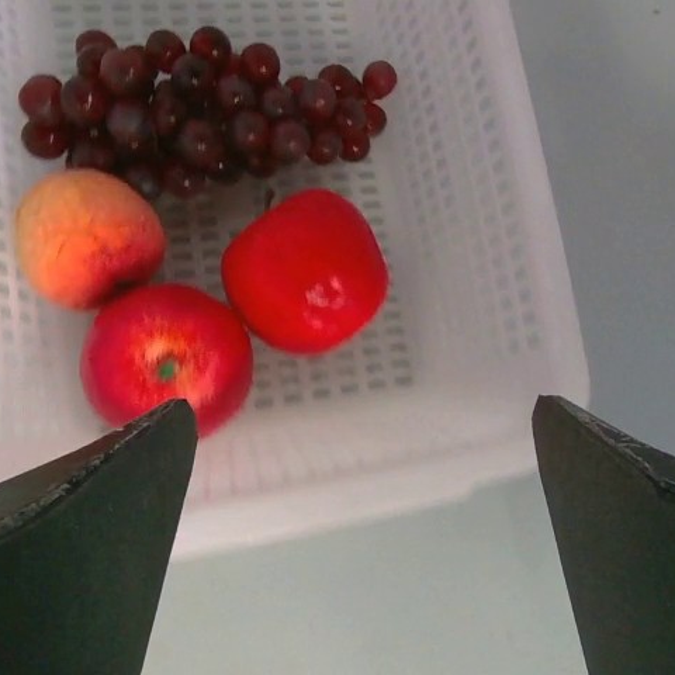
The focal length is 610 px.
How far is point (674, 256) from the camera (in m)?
0.401
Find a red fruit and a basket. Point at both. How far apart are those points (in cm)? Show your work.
Red fruit: pixel (304, 270), depth ≈ 27.1 cm
Basket: pixel (383, 425), depth ≈ 30.8 cm
Gap across the image ≈ 8.3 cm
Depth gap = 30.8 - 27.1 = 3.7 cm
Total distance = √(gap across the image² + depth gap²) = √(8.3² + 3.7²) = 9.1 cm
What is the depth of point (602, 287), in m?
0.386
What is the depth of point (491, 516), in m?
0.347
